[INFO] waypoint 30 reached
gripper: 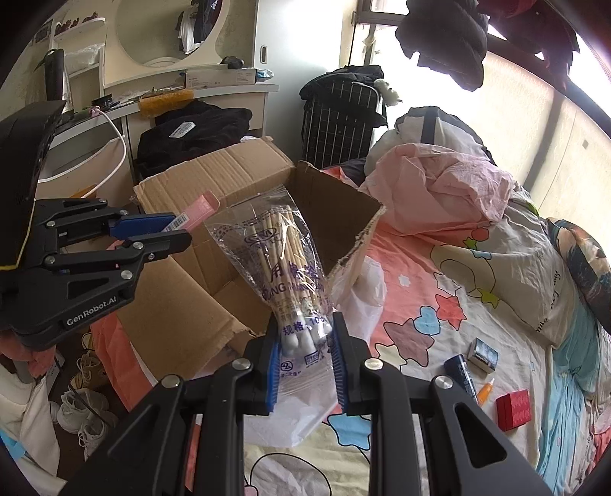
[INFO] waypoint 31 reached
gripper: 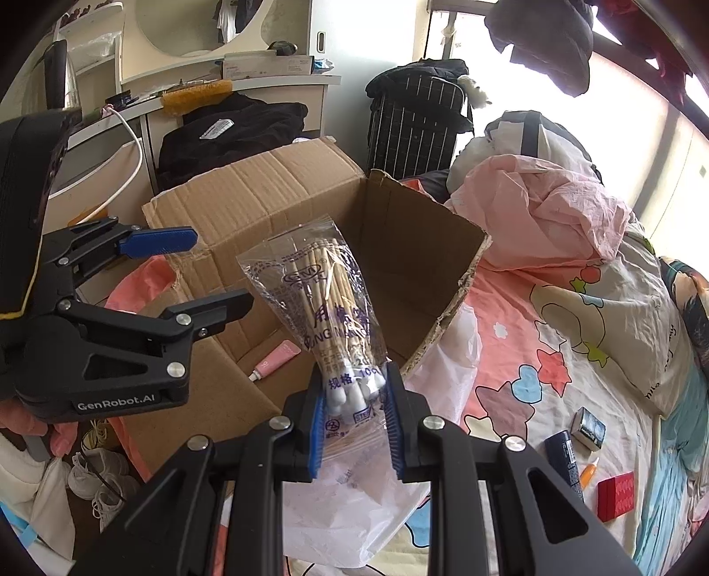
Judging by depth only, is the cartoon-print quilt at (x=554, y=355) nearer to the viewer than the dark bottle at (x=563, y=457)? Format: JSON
{"value": false}
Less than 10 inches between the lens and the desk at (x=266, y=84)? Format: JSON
{"value": false}
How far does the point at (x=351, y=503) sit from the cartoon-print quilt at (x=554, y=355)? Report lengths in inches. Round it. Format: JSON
{"value_in": 15}
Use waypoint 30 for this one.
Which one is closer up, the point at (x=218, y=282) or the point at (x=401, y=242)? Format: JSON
{"value": "point at (x=218, y=282)"}
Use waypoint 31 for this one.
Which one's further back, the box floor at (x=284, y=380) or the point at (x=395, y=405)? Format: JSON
{"value": "box floor at (x=284, y=380)"}
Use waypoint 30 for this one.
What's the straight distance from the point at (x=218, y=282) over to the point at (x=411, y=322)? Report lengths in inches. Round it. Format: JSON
{"value_in": 13}
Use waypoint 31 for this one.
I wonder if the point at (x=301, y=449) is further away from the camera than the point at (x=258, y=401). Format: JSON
{"value": false}
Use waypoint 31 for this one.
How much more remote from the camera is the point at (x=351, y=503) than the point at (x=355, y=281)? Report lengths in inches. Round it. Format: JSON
{"value_in": 2}
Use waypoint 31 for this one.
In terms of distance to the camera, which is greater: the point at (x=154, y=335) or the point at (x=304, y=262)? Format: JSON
{"value": "point at (x=304, y=262)"}
